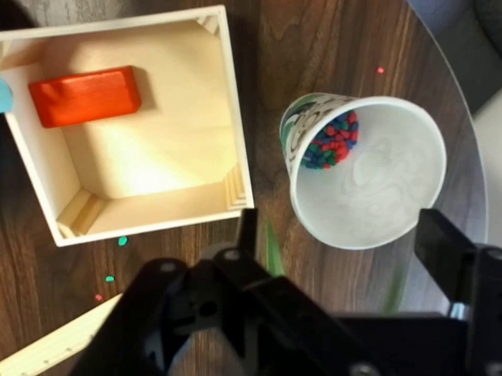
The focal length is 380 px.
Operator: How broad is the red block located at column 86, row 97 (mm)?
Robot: 30 mm
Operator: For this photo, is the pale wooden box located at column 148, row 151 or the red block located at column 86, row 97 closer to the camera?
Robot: the red block
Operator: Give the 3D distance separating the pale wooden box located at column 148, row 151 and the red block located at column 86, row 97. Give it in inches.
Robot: 2.5 in
